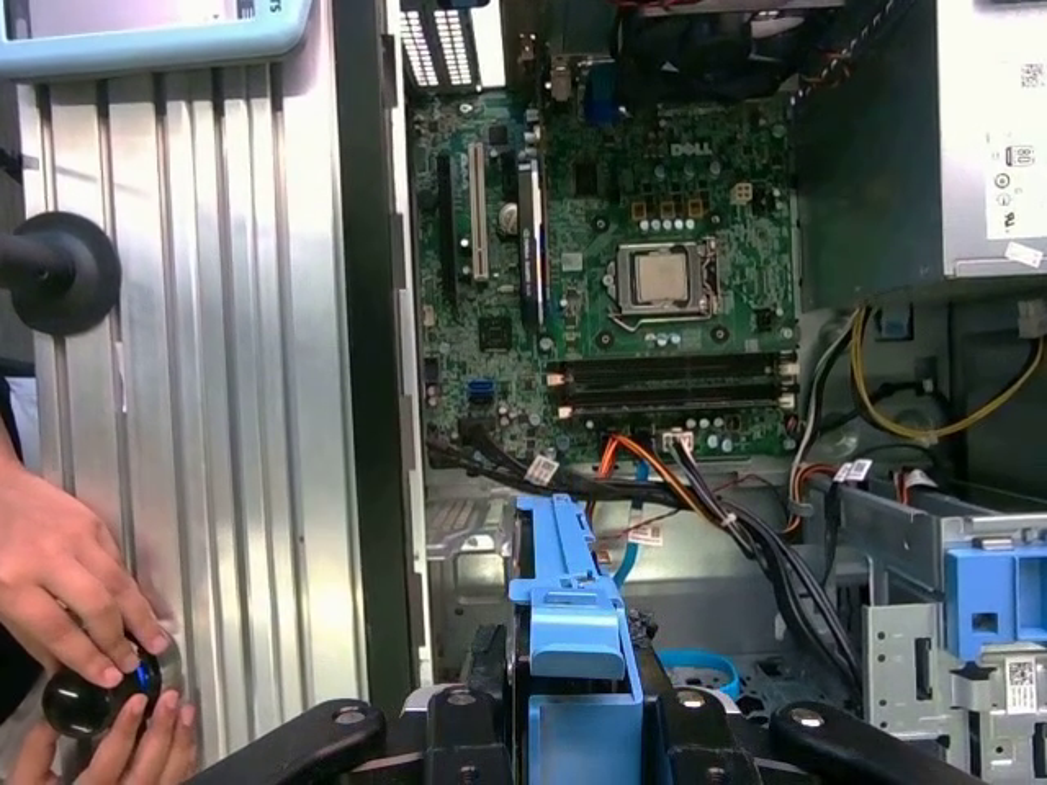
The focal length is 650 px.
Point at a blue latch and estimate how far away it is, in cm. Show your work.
Location: (576, 601)
Endpoints: (509, 590), (614, 587)
Size in the image = √((614 - 509)² + (590 - 587)²) = 105 px
Real size ≈ 2.4 cm
Distance = focal length · real size / size in the image = 650 · 2.4 / 105 = 14.9 cm
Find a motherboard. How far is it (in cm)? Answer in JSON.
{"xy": [609, 282], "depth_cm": 41.7}
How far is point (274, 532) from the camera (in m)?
0.445
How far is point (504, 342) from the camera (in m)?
0.420
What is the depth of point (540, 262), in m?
0.350
